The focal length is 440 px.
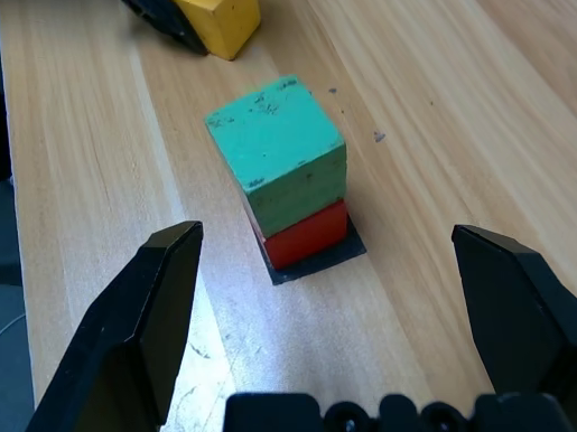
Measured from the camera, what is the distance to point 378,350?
194 millimetres

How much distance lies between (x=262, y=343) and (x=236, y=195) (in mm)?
83

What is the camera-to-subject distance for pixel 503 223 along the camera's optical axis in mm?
213

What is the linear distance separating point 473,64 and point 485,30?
3.0cm

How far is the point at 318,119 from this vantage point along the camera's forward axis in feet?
0.55

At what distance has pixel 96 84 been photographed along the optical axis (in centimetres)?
29.5

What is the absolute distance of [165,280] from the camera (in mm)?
99

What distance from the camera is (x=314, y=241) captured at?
8.31 inches

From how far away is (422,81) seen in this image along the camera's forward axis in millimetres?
261

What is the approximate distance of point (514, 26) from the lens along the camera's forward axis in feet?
0.88

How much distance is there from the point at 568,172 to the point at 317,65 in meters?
0.15

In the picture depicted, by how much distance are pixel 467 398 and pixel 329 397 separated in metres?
0.06

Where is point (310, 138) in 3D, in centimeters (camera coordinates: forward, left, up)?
(16.4, -0.8, 2.9)

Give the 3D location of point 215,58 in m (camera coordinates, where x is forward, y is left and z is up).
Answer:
(0.293, 0.048, 0.105)

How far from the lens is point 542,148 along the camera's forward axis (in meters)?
0.23

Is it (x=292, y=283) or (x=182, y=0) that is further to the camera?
(x=182, y=0)

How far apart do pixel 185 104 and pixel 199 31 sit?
1.89 inches

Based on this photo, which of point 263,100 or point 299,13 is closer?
point 263,100

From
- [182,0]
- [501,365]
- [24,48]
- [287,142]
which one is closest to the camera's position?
[501,365]

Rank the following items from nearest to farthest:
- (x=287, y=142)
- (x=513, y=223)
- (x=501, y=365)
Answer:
(x=501, y=365), (x=287, y=142), (x=513, y=223)

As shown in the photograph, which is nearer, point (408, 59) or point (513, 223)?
point (513, 223)

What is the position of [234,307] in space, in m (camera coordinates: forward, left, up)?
(0.214, 0.026, -0.044)

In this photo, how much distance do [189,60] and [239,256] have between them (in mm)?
149
